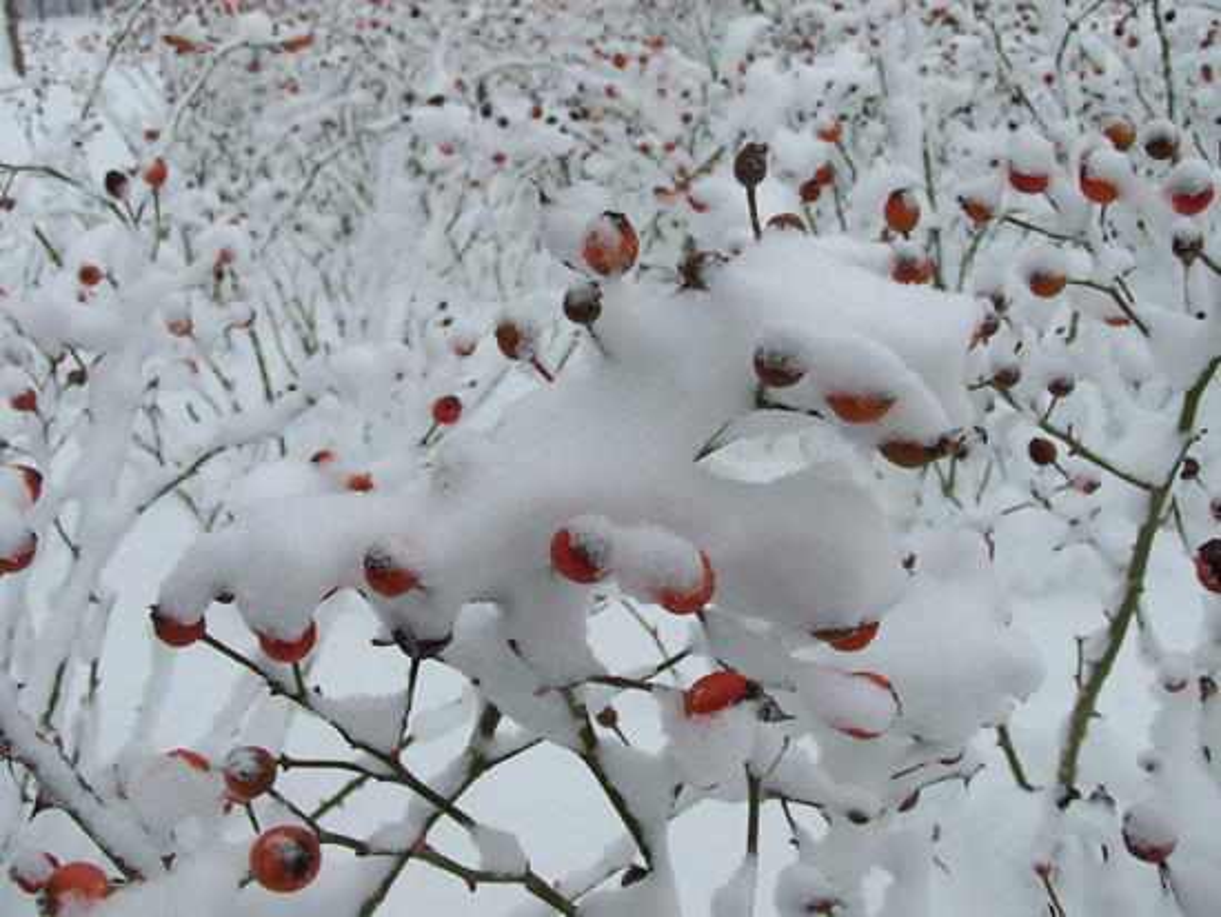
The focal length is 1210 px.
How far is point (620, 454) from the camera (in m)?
0.223
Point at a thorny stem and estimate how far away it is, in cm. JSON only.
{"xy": [351, 738], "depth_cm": 25.7}
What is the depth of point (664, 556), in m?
0.200
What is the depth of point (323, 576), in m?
0.211
